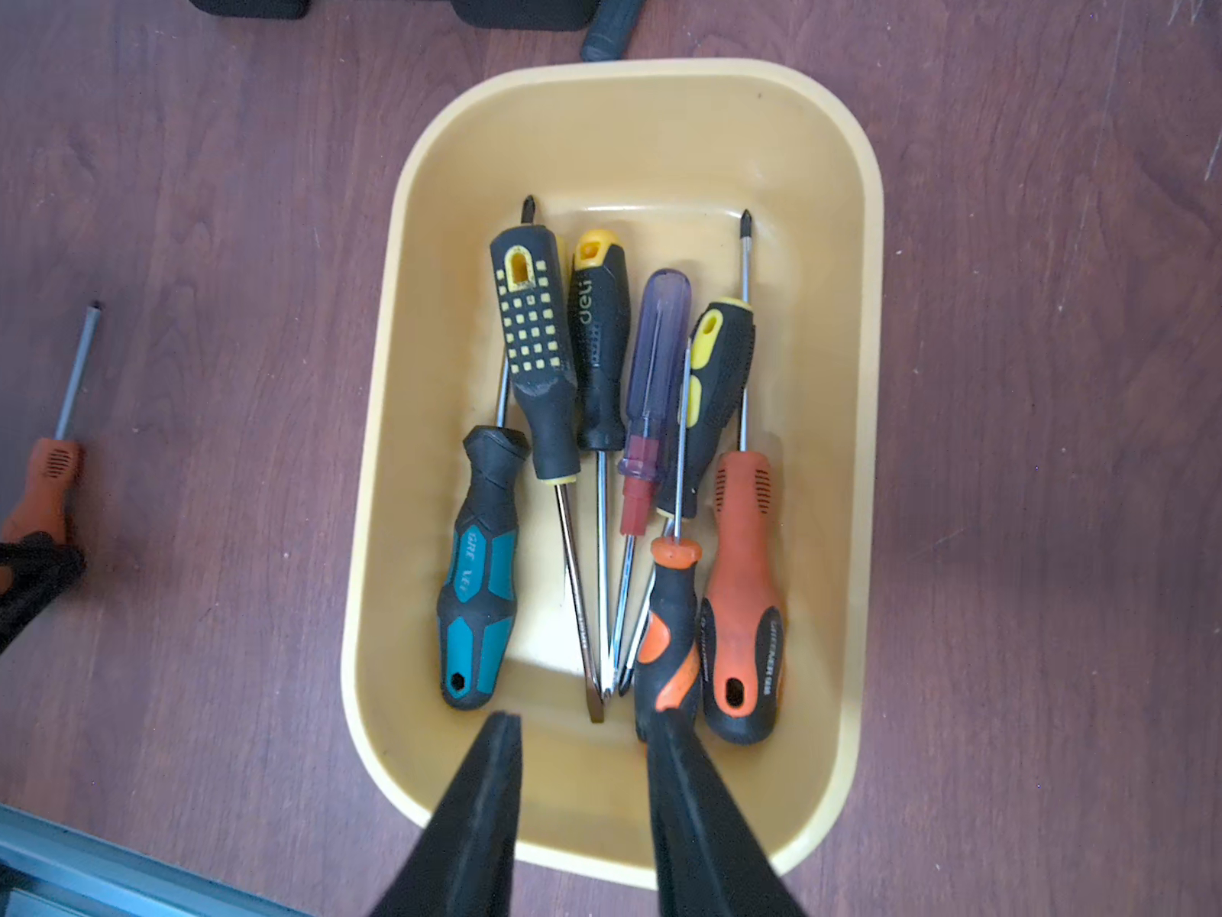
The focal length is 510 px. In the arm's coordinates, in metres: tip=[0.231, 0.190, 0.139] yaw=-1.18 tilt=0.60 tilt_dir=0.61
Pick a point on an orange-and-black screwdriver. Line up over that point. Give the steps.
Orange-and-black screwdriver: at (743, 628)
Going straight down, the gripper lands at: (637, 619)
Offset right in the image ~ 0.040 m
Offset up in the image ~ 0.002 m
Image right, in the arm's axes = (cos(yaw), sin(yaw)) = (cos(-1.18), sin(-1.18)) = (0.381, -0.925)
Image up, in the arm's axes = (-sin(yaw), cos(yaw)) = (0.925, 0.381)
Move = offset right * image right + offset up * image up = 0.040 * (0.381, -0.925) + 0.002 * (0.925, 0.381) = (0.017, -0.036) m
Goal = tip + move = (0.231, 0.190) + (0.017, -0.036) = (0.248, 0.154) m
Length of the move = sqrt(0.017**2 + (-0.036)**2) = 0.040 m
Lined up to begin with (within 0.02 m)? 0.040 >= 0.02, so no
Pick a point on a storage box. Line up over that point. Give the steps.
Storage box: at (646, 147)
Going straight down, the gripper lands at: (637, 619)
Offset right in the image ~ 0.006 m
Offset up in the image ~ 0.177 m
Image right, in the arm's axes = (cos(yaw), sin(yaw)) = (cos(-1.18), sin(-1.18)) = (0.381, -0.925)
Image up, in the arm's axes = (-sin(yaw), cos(yaw)) = (0.925, 0.381)
Move = offset right * image right + offset up * image up = 0.006 * (0.381, -0.925) + 0.177 * (0.925, 0.381) = (0.166, 0.062) m
Goal = tip + move = (0.231, 0.190) + (0.166, 0.062) = (0.397, 0.252) m
Length of the move = sqrt(0.166**2 + 0.062**2) = 0.177 m
Lined up to begin with (within 0.02 m)? 0.177 >= 0.02, so no
